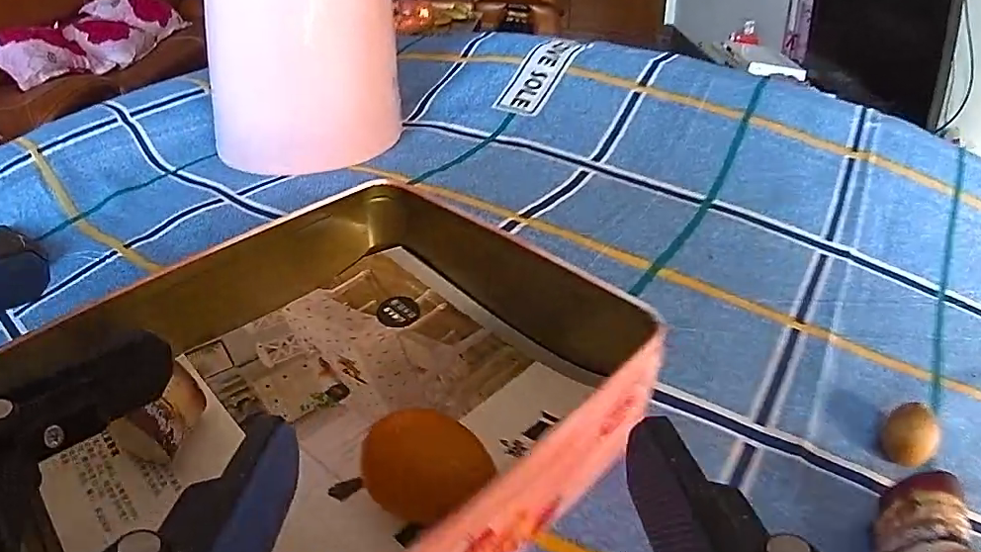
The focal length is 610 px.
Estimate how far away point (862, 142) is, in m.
0.325
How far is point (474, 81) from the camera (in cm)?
45.3
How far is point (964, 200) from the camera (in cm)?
28.1
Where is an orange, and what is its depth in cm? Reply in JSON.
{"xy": [421, 462], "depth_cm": 16.7}
